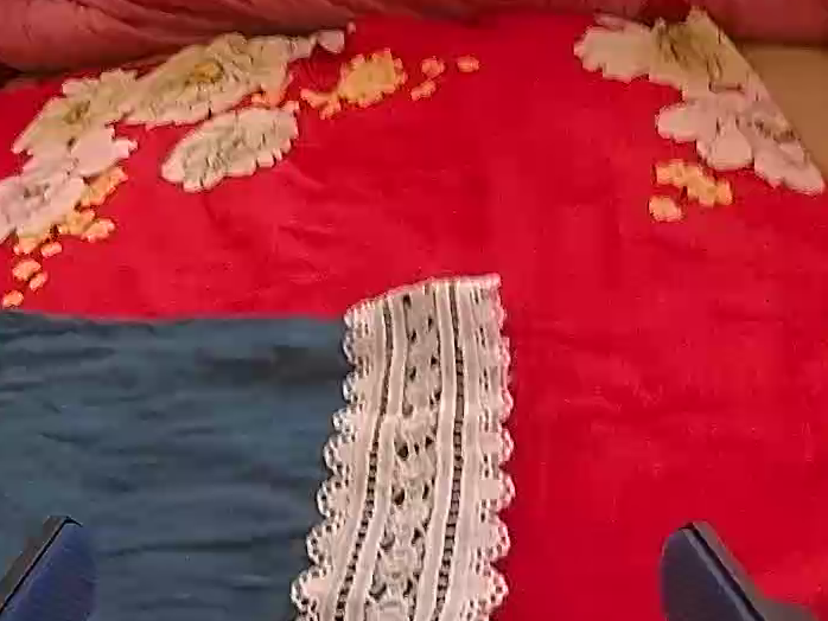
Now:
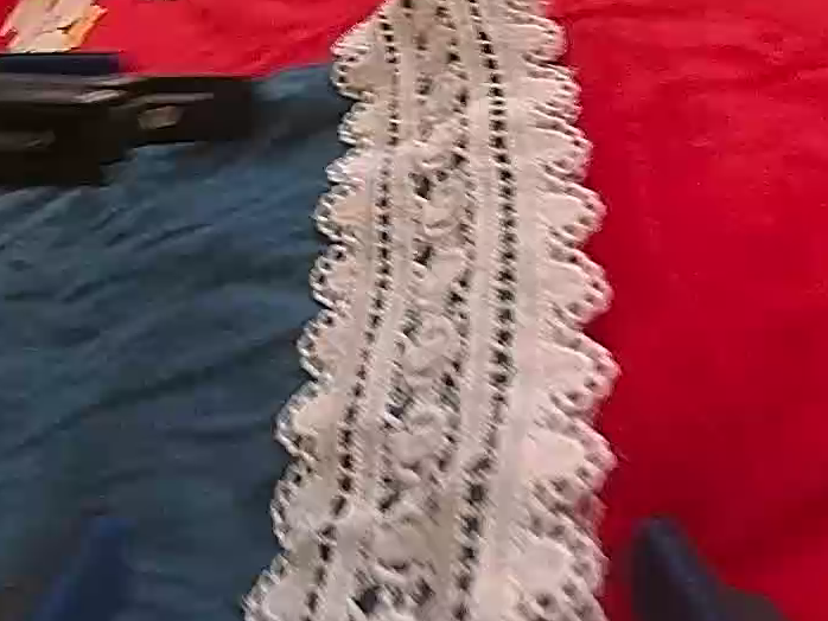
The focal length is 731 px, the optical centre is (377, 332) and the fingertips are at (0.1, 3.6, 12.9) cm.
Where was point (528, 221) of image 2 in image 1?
[468, 492]
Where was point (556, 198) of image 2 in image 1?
[488, 480]
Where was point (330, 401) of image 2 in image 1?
[329, 581]
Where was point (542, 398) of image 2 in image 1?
[465, 602]
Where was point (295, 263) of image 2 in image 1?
[305, 482]
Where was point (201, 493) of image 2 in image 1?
out of view
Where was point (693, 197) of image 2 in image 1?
[571, 491]
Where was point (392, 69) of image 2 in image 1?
[388, 351]
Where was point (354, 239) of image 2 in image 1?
[349, 476]
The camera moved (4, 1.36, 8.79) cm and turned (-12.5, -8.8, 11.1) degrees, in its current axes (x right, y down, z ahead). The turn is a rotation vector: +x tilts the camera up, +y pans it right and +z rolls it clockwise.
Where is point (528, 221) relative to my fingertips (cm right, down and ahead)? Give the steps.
In image 1: (468, 492)
Lens distortion: too large to triangulate
Depth: about 14.2 cm
Right of the camera = (x - centre x) * depth / focal length = (528 - 377) * 14.2 / 731 = 2.9 cm
Down from the camera = (y - centre y) * depth / focal length = (221 - 332) * 14.2 / 731 = -2.2 cm
Offset = (right, down, depth) - fingertips = (2.9, -2.2, 14.2) - (0.1, 3.6, 12.9) = (2.8, -5.8, 1.3) cm
Between the fingers? no
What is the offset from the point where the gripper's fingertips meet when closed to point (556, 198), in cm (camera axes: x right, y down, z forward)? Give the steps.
In image 1: (488, 480)
Lens distortion: too large to triangulate
Depth: about 14.3 cm
Right of the camera = (x - centre x) * depth / focal length = (556 - 377) * 14.3 / 731 = 3.5 cm
Down from the camera = (y - centre y) * depth / focal length = (198 - 332) * 14.3 / 731 = -2.6 cm
Offset = (right, down, depth) - fingertips = (3.5, -2.6, 14.3) - (0.1, 3.6, 12.9) = (3.4, -6.2, 1.4) cm
Between the fingers? no
